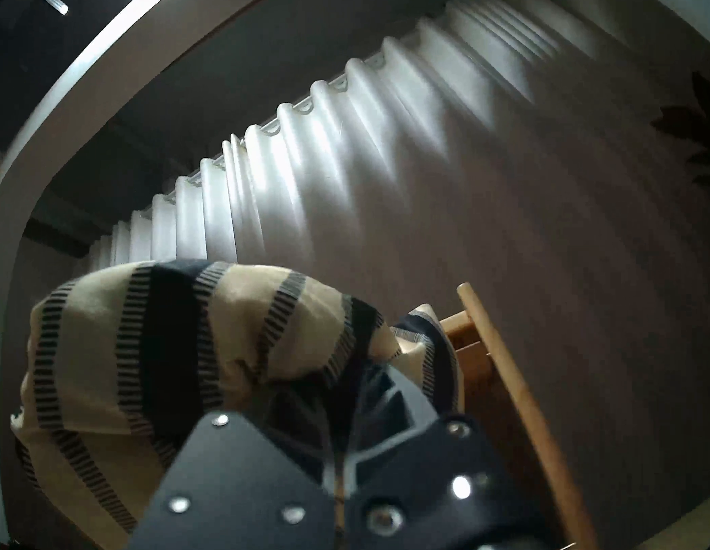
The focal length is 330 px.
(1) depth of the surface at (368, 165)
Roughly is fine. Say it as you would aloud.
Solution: one hundred forty-seven centimetres
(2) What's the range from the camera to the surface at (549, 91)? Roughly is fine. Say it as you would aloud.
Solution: one hundred twenty-two centimetres
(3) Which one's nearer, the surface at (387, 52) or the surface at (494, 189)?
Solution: the surface at (494, 189)
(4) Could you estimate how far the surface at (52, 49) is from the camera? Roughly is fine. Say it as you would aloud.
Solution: one hundred eighty-nine centimetres
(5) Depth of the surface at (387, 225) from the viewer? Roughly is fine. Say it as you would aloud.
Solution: one hundred thirty-five centimetres
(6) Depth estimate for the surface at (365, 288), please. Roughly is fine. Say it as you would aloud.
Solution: one hundred twenty-nine centimetres
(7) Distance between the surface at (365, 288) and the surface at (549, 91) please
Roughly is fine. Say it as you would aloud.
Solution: one hundred ten centimetres
